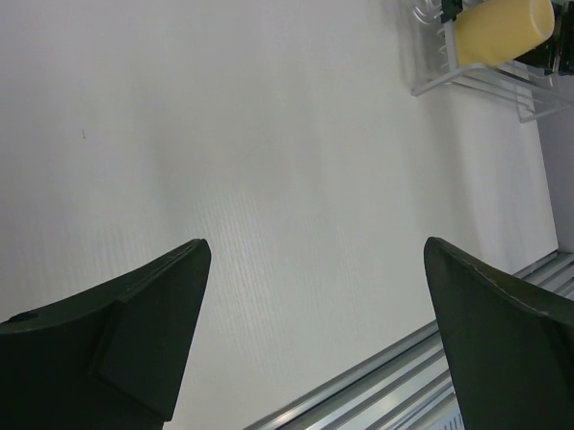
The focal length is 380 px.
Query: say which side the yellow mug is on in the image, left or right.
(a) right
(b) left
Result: a
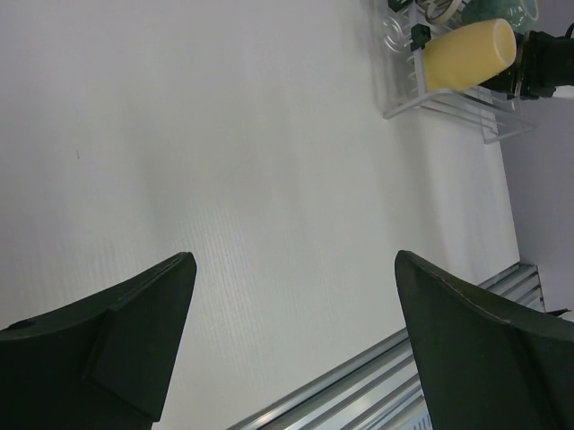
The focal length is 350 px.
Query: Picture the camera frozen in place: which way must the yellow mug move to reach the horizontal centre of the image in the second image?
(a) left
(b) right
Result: a
